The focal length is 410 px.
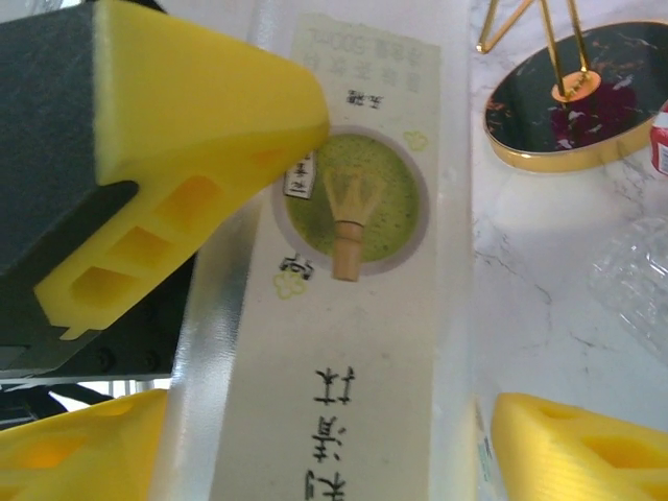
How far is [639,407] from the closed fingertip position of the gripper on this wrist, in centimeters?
20.7

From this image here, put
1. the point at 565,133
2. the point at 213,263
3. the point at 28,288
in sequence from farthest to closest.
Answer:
the point at 565,133 → the point at 213,263 → the point at 28,288

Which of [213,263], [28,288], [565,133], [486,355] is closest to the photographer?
[28,288]

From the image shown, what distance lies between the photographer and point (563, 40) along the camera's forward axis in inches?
14.93

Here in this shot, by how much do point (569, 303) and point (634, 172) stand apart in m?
0.11

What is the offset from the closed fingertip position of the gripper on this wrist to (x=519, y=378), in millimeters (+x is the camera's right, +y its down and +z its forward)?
(116, 42, 163)

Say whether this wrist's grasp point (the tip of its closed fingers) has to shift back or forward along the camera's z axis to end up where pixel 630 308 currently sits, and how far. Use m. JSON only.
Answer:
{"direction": "forward", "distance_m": 0.149}

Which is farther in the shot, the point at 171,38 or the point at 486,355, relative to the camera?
the point at 486,355

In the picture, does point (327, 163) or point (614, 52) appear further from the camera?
point (614, 52)

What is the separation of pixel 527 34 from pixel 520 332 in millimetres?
354

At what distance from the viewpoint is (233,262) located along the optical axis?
76 mm

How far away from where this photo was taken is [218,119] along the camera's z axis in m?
0.06

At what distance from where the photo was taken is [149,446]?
0.263 feet

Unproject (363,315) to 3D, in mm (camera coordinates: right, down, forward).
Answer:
(5, 11, 72)

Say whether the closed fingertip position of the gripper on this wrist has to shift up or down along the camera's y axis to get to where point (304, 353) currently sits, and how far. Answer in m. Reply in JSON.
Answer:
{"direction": "up", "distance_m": 0.019}

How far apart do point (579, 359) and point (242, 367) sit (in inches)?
9.52

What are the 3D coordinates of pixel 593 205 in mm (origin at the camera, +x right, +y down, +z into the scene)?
(187, -35, 293)

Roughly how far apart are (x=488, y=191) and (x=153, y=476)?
1.113 ft

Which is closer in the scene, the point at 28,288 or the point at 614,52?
the point at 28,288

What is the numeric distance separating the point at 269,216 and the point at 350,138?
0.070ft

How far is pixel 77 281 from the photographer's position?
2.54 inches

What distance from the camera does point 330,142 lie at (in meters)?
0.08

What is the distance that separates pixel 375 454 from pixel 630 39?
0.41 m

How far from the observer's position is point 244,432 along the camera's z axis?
2.64 inches

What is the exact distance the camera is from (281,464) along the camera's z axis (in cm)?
6.6

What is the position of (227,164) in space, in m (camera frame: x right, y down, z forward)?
(-0.016, -0.014, 0.062)

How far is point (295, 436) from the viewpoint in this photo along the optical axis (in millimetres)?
67
